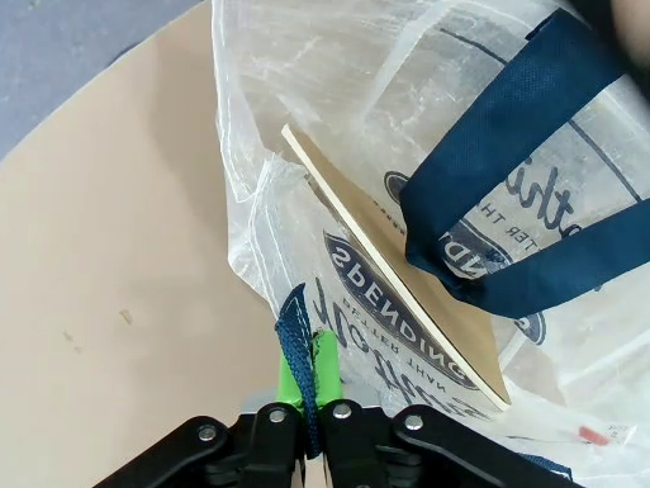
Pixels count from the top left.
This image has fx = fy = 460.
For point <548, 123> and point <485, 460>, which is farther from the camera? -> Point <548, 123>
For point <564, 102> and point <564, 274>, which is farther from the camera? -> Point <564, 274>
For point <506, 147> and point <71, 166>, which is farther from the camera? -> Point <71, 166>
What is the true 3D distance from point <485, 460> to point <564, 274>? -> 0.167 m
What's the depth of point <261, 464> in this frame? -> 0.086 m
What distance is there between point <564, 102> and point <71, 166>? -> 0.365 m
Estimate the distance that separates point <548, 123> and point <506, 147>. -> 0.023 m
